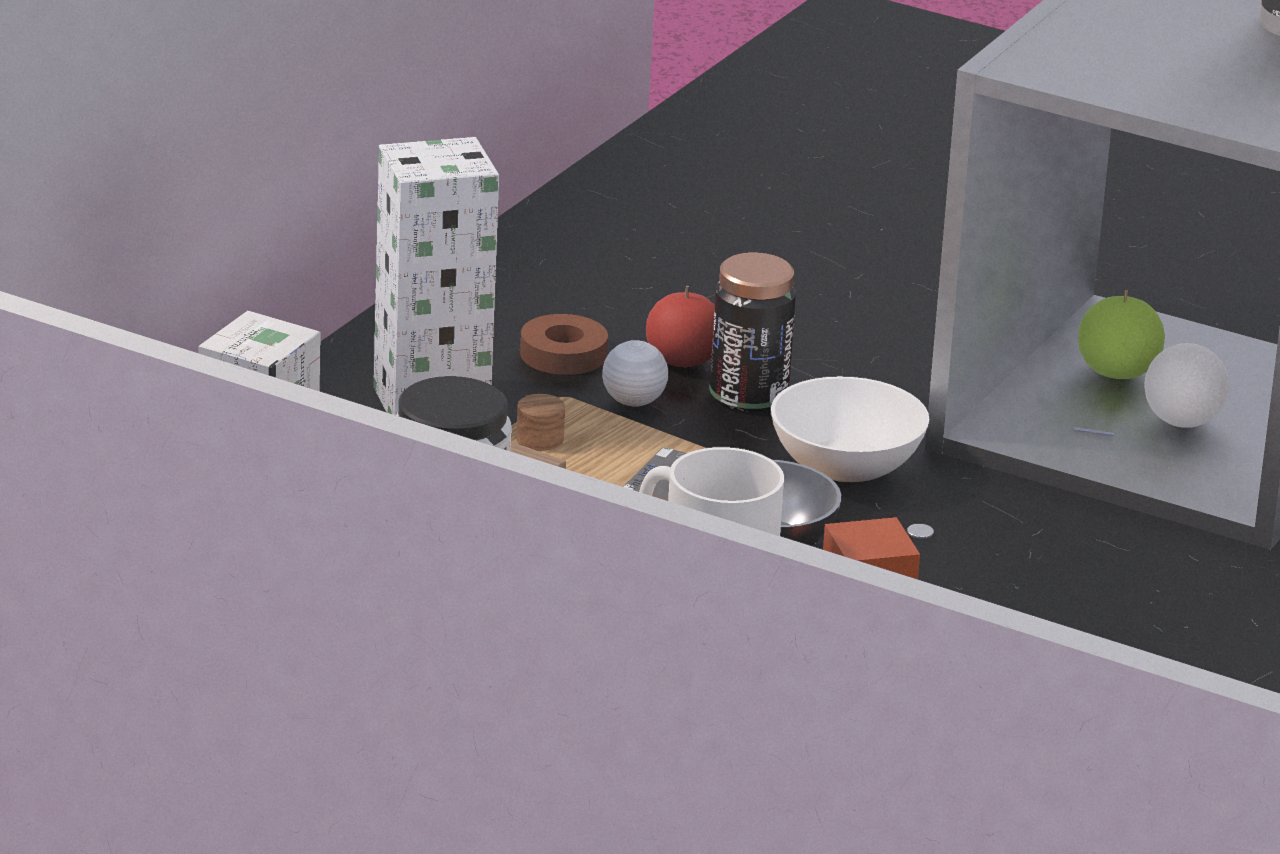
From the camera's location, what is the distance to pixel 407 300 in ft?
12.086

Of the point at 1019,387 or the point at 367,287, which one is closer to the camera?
the point at 1019,387

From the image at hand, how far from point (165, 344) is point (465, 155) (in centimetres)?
74.4

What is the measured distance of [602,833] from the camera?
2929 millimetres

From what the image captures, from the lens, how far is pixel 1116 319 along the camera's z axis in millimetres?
3799

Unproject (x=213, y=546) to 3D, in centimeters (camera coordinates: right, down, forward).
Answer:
(-26.9, 7.5, 299.5)

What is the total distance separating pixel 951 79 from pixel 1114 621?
977 mm

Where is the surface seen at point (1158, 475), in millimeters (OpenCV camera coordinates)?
(404, 38, 3695)

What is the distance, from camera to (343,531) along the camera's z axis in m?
2.936

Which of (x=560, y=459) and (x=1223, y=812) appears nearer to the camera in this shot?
(x=1223, y=812)

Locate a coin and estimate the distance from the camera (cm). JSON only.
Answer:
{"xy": [920, 531], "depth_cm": 362.5}

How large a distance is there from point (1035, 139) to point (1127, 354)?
0.638ft

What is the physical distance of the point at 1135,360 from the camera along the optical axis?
3801mm

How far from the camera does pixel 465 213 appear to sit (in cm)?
366.2

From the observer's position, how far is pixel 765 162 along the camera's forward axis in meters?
4.202

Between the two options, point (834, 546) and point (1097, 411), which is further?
point (1097, 411)

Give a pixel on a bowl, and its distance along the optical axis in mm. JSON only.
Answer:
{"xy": [849, 426], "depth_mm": 3746}

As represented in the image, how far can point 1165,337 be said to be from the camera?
12.809 ft

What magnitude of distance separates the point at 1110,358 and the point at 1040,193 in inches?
5.69
